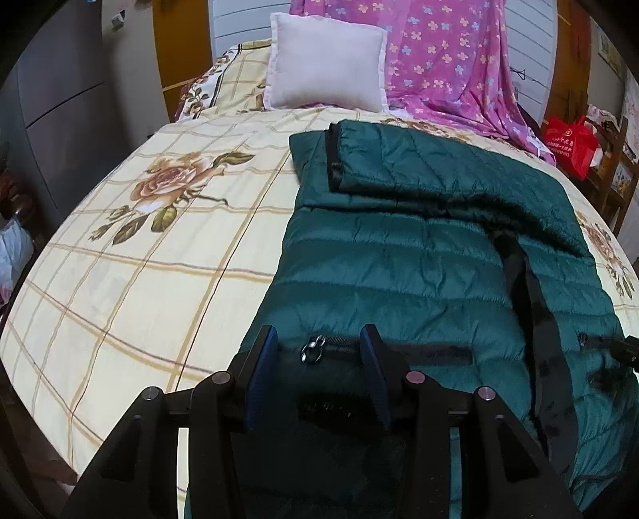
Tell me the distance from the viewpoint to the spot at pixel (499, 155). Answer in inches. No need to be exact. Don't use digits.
Eleven inches

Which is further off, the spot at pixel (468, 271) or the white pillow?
The white pillow

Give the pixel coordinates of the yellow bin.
Not in the image

